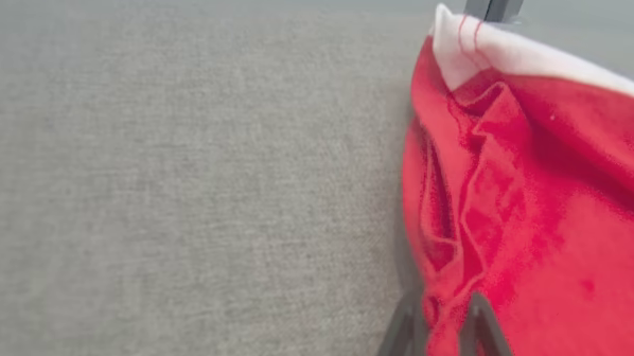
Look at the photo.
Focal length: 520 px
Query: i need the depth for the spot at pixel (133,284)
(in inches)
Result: 4.3in
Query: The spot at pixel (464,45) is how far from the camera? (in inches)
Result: 6.0in
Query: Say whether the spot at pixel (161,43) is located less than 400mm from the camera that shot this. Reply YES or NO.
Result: YES
